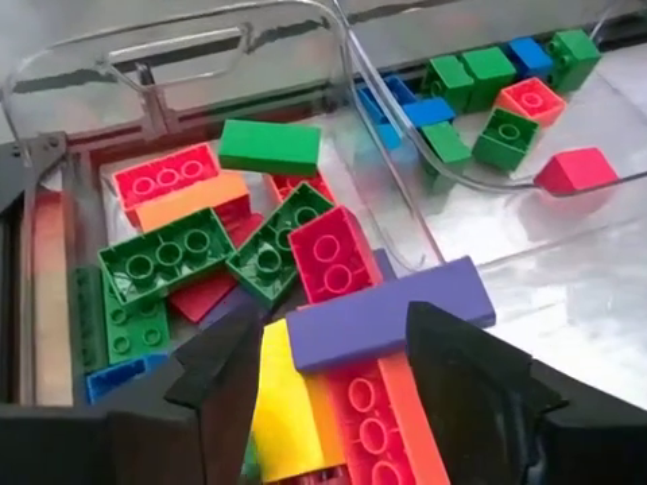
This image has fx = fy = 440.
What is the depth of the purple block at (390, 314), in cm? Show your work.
True size ≈ 7.6 cm
Endpoints: (290, 343), (483, 289)
Size in the image = √((483 - 290)² + (343 - 289)²) = 200 px
Depth = focal length · true size / size in the image = 440 · 7.6 / 200 = 16.7 cm
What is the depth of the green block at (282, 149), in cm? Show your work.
True size ≈ 6.0 cm
Endpoints: (220, 144), (318, 152)
Size in the image = √((318 - 220)² + (152 - 144)²) = 98 px
Depth = focal length · true size / size in the image = 440 · 6.0 / 98 = 26.9 cm
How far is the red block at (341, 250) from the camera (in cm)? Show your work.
True size ≈ 3.4 cm
Endpoints: (299, 266), (367, 241)
Size in the image = √((367 - 299)² + (266 - 241)²) = 72 px
Depth = focal length · true size / size in the image = 440 · 3.4 / 72 = 20.8 cm
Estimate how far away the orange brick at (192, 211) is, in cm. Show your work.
True size ≈ 6.4 cm
Endpoints: (143, 230), (248, 190)
Size in the image = √((248 - 143)² + (230 - 190)²) = 112 px
Depth = focal length · true size / size in the image = 440 · 6.4 / 112 = 25.1 cm
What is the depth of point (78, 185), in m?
0.287
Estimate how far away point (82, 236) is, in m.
0.272
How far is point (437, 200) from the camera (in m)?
0.293
